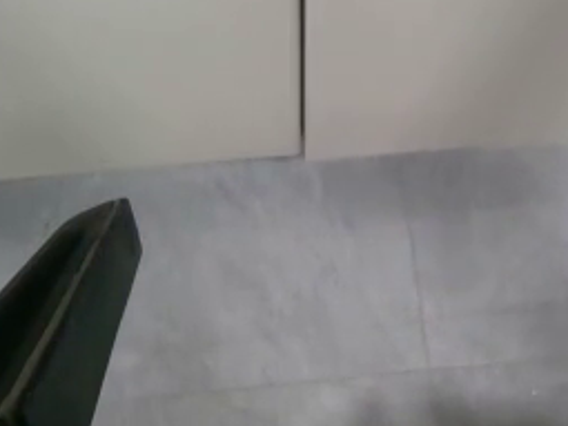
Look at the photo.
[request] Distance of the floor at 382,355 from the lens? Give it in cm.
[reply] It's 78.1 cm away.
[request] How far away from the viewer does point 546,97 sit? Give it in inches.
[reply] The camera is 26.6 in from point 546,97.
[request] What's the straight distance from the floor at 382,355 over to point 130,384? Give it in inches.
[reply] approx 10.7 in
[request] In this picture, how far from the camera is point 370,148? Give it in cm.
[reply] 75.2 cm from the camera.
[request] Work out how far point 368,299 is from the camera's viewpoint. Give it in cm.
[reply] I'd say 80.3 cm.
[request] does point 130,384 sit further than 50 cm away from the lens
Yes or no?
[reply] Yes
